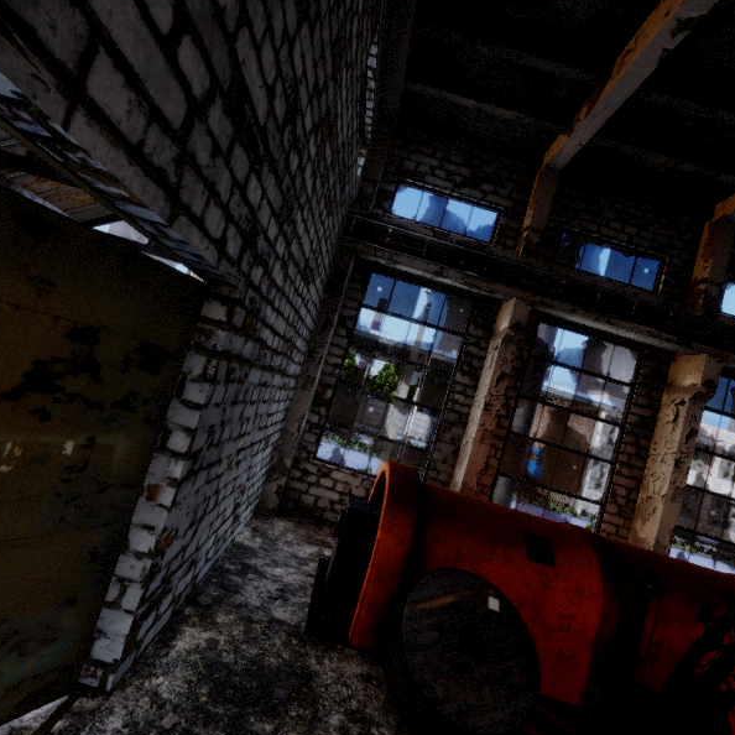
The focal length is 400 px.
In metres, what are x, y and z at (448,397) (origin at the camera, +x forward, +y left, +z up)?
(10.13, -2.05, -0.76)

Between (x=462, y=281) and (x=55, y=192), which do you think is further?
(x=462, y=281)

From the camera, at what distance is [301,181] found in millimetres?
4677

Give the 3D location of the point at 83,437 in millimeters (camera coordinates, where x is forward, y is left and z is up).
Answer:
(3076, 2246, -551)

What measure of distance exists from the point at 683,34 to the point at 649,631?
29.4ft

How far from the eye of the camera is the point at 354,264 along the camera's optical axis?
1012 cm

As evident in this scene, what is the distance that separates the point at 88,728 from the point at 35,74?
4574 mm

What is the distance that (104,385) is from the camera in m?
3.13

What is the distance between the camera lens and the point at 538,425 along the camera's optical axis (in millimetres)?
38792

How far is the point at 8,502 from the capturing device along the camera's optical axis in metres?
2.74

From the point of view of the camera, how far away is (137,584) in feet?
11.7

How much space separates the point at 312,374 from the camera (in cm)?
921

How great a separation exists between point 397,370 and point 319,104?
5363 centimetres

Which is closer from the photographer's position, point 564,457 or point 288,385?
point 288,385

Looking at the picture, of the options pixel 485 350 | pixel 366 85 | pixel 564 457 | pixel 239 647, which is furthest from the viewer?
pixel 564 457

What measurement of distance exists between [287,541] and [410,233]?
24.0 feet

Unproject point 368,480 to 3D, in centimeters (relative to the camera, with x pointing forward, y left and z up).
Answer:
(990, -1, -282)

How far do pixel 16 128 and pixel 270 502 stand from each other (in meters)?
8.55

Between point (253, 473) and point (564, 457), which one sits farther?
point (564, 457)

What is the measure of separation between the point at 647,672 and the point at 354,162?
31.4 ft

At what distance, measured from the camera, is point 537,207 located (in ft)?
32.7

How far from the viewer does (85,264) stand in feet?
9.27

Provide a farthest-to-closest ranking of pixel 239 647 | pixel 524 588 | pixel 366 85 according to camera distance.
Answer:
pixel 366 85 → pixel 524 588 → pixel 239 647
